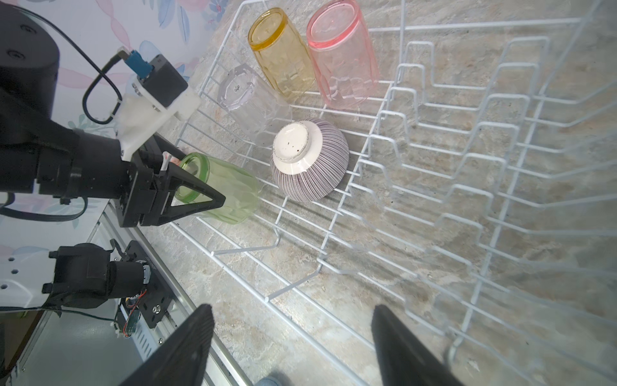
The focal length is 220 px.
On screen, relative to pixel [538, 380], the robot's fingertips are higher.
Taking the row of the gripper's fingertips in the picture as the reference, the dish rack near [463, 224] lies above it.
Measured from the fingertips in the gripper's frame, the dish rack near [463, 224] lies 185 mm to the right, 44 mm down and 127 mm forward.
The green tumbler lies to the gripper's left.
